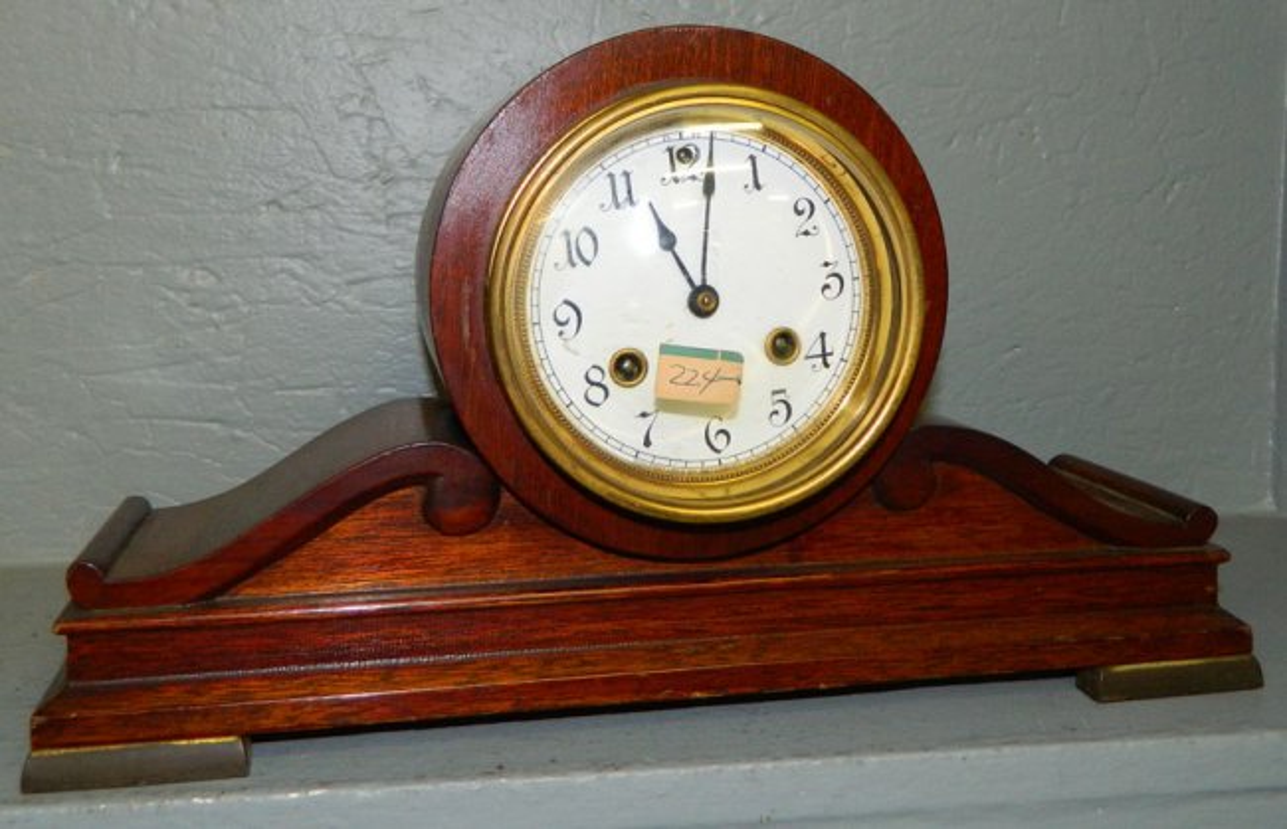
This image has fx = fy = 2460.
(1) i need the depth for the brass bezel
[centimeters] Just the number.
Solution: 92.0
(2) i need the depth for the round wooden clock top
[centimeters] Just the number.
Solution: 88.3
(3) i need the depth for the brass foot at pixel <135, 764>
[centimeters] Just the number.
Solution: 88.1
